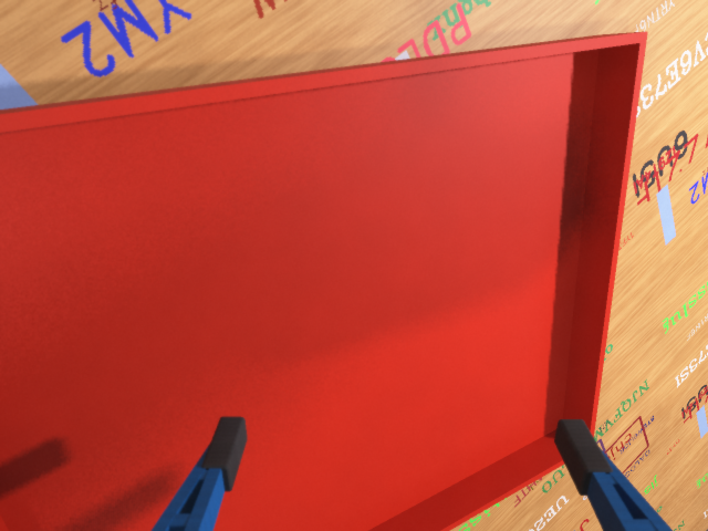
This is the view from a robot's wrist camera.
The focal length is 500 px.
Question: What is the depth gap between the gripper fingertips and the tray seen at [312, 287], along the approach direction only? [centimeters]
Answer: 5.2 cm

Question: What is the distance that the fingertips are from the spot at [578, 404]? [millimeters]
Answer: 178 mm

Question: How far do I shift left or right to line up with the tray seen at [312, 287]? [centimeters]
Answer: Left 3.0 cm

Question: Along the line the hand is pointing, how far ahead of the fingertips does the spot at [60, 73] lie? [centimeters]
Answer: 2.6 cm

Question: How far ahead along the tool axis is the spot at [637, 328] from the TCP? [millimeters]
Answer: 154 mm

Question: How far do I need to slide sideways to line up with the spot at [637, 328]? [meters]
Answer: Right 0.157 m

